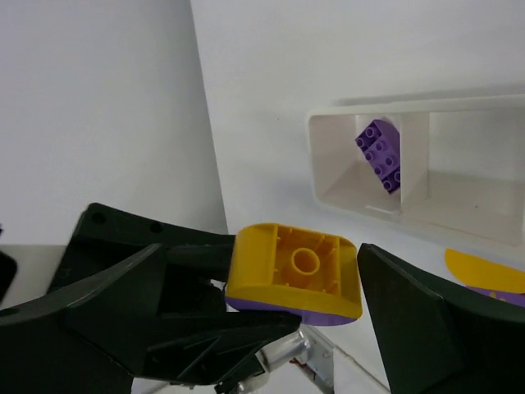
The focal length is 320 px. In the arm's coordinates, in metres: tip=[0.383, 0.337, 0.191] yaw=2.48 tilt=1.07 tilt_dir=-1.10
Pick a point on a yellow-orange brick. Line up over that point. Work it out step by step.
Yellow-orange brick: pixel (294, 264)
Where the gripper would land: (262, 247)
Gap right in the image: about 0.014 m
Gap up in the image: about -0.005 m
Image right, in the arm's axes = (cos(yaw), sin(yaw)) = (cos(2.48), sin(2.48)) = (-0.789, 0.614)
Image up, in the arm's axes = (-sin(yaw), cos(yaw)) = (-0.614, -0.789)
Move = gap right * image right + gap up * image up = 0.014 * (-0.789, 0.614) + (-0.005) * (-0.614, -0.789) = (-0.008, 0.013) m
Goal = tip + move = (0.383, 0.337) + (-0.008, 0.013) = (0.375, 0.350) m
Length of the move = sqrt((-0.008)^2 + 0.013^2) = 0.015 m
Lined up already (within 0.02 m)? 0.015 < 0.02, so yes
